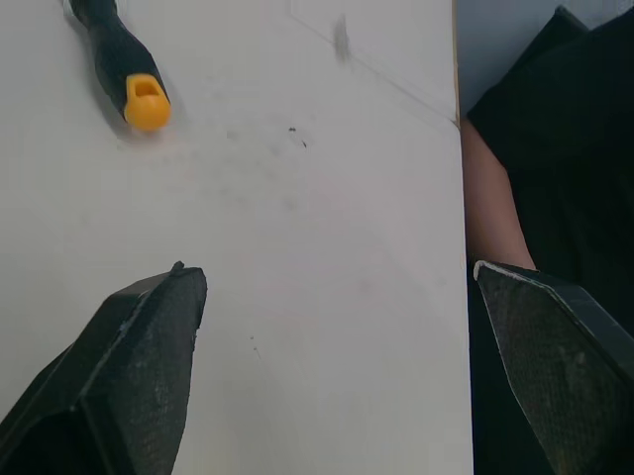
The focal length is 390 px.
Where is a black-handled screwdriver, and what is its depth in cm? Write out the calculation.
Location: (126, 69)
Edges: (96, 72), (147, 50)
Size in pixels = √((147 − 96)² + (72 − 50)²) = 56 px
Physical size ≈ 2.5 cm
Distance from the camera = focal length × physical size ÷ size in pixels = 390 × 2.5 ÷ 56 = 17.4 cm
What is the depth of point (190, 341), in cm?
8.9
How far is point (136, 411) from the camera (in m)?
0.060
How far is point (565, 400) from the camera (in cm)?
6.7
